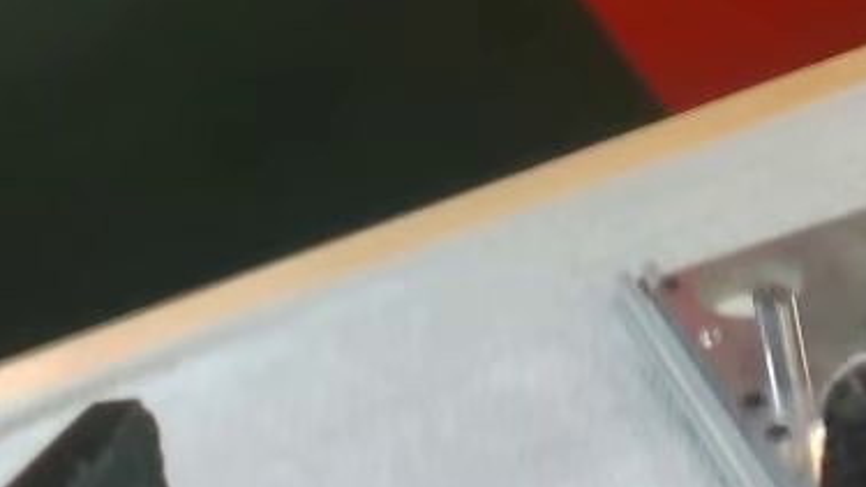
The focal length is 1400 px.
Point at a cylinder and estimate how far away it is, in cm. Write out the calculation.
Pixel: (777, 305)
Edge pixels: (771, 285), (794, 420)
Span in the image = √((794 - 771)² + (420 - 285)²) = 137 px
Physical span ≈ 5.5 cm
Distance = focal length × physical span / span in the image = 1400 × 5.5 / 137 = 56.2 cm
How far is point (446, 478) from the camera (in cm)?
68.0
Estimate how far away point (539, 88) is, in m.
1.27
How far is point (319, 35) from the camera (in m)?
1.20
